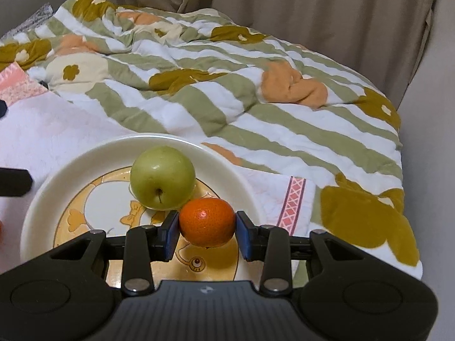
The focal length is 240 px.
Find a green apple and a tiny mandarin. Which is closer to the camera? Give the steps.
Green apple: at (162, 174), depth: about 17.7 cm
Tiny mandarin: at (206, 220), depth: about 12.6 cm
Comparison: 12.6 < 17.7
Closer: tiny mandarin
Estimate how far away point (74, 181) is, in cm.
20.3
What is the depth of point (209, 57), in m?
0.756
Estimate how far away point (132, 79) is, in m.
0.665
